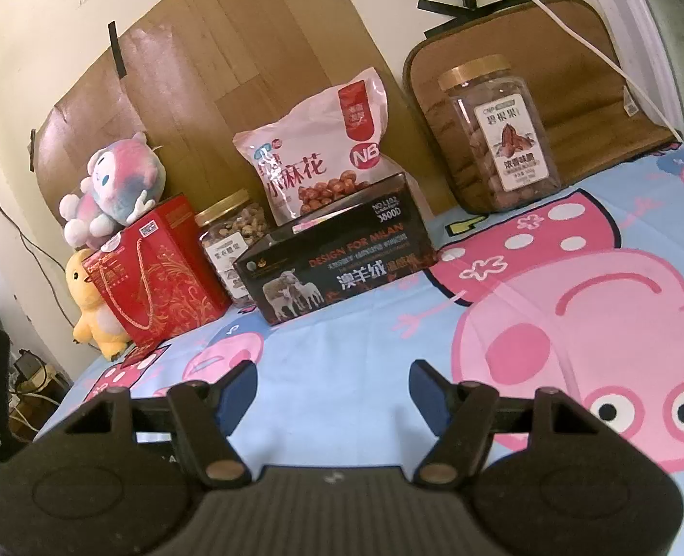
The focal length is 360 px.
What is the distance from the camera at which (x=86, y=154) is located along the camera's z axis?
1.811 ft

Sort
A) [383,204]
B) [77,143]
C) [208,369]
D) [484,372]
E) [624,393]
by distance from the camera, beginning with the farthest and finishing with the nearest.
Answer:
1. [77,143]
2. [208,369]
3. [383,204]
4. [484,372]
5. [624,393]

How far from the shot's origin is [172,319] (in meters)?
0.528

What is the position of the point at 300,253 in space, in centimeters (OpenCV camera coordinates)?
(-4.1, -2.4, 35.5)

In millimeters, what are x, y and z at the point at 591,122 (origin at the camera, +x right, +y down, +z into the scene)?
(380, -235, 412)

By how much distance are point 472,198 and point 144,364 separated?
0.535 m

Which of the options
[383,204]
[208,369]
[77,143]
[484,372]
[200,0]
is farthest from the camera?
[77,143]

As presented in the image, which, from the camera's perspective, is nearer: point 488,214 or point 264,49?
point 488,214

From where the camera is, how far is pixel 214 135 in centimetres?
52.6

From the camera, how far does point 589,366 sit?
0.154m

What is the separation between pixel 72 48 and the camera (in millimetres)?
458

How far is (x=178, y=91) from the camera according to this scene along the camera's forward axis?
49.5 cm

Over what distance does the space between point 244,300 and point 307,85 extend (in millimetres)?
330

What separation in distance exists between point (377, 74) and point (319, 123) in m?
0.113

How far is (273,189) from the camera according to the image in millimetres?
491

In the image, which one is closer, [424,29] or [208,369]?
[208,369]

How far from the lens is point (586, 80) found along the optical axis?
0.394 m

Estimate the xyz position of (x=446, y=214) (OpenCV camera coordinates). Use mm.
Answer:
(140, -85, 465)

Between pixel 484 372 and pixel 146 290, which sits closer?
pixel 484 372

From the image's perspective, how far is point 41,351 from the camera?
24.54 inches

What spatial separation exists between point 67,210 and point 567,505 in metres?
0.694

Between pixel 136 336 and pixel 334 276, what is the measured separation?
1.345 feet

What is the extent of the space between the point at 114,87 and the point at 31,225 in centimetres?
44.1
